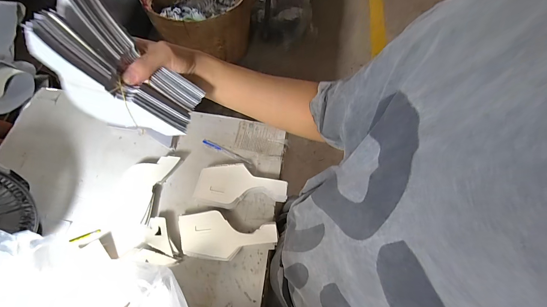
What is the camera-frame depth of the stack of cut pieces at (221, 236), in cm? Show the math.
Opposite edges: (180, 235), (278, 236)
True size across the line of sight: about 21.1 cm
Size in the image = sqrt((278 - 180)^2 + (236 - 235)^2) = 98 px
Focal length: about 260 px
Depth = focal length * true size / size in the image = 260 * 21.1 / 98 = 56.0 cm
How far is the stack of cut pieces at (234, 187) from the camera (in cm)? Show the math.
Opposite edges: (194, 190), (287, 183)
True size across the line of sight: about 21.7 cm
Size in the image = sqrt((287 - 194)^2 + (190 - 183)^2) = 93 px
Depth = focal length * true size / size in the image = 260 * 21.7 / 93 = 60.7 cm
